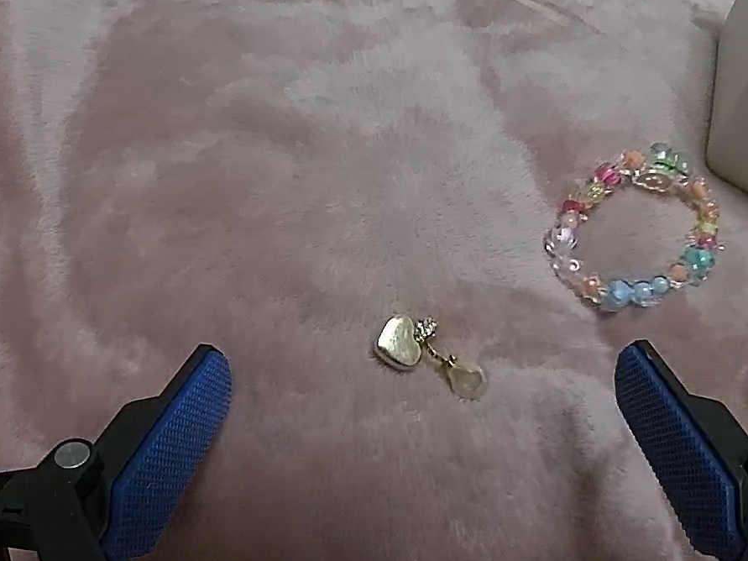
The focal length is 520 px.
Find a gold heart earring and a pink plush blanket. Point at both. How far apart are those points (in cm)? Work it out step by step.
Gold heart earring: pixel (401, 343), depth ~ 12.9 cm
Pink plush blanket: pixel (266, 97), depth ~ 17.5 cm
Difference across the image ~ 8.9 cm
Depth difference = 17.5 - 12.9 = 4.6 cm
Distance = sqrt(difference across the image**2 + depth difference**2) = sqrt(8.9**2 + 4.6**2) = 10.0 cm
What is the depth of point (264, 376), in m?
0.117
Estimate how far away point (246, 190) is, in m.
0.150
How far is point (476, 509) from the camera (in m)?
0.108
